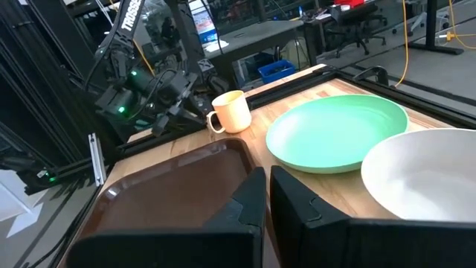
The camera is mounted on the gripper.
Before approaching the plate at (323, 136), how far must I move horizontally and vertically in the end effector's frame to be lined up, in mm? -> right by 151 millimeters, then down by 120 millimeters
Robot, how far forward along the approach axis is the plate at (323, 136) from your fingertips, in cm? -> about 36 centimeters
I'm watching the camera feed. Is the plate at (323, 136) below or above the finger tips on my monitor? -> above
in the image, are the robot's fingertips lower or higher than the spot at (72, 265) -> higher
